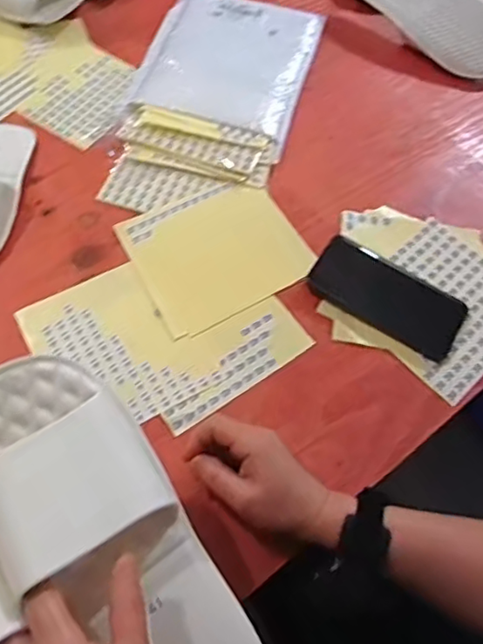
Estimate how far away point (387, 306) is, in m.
0.632
